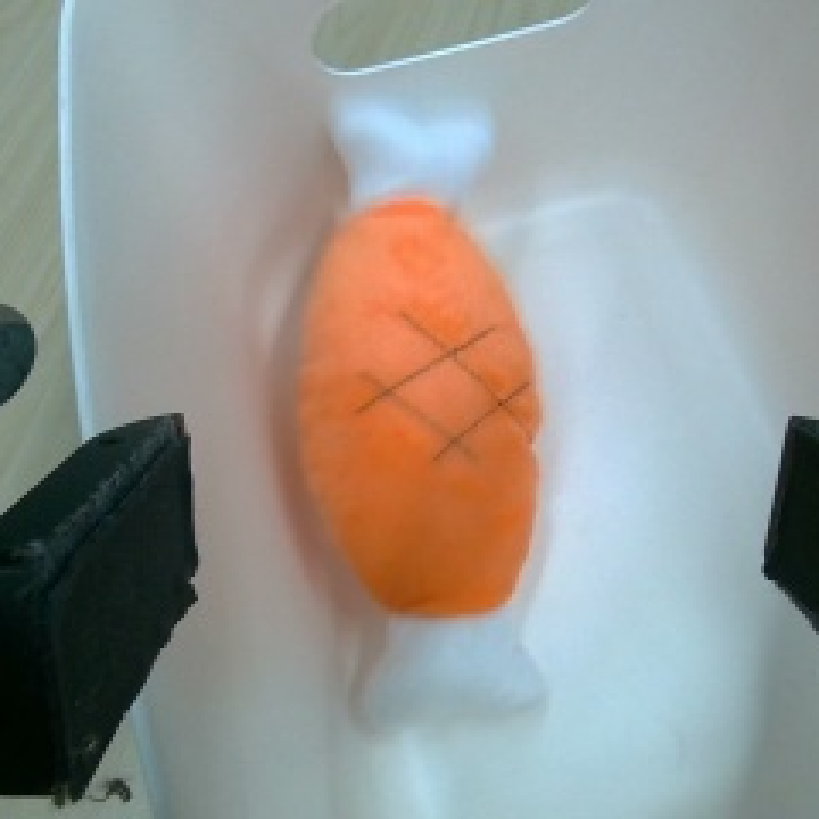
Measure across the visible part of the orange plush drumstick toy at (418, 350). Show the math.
Physical size ≈ 18.9 cm
Endpoints: (416, 123), (423, 714)
Apparent size = √((423 - 416)² + (714 - 123)²) = 591 px
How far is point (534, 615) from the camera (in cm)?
24.1
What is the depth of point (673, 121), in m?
0.26
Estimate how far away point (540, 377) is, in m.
0.27
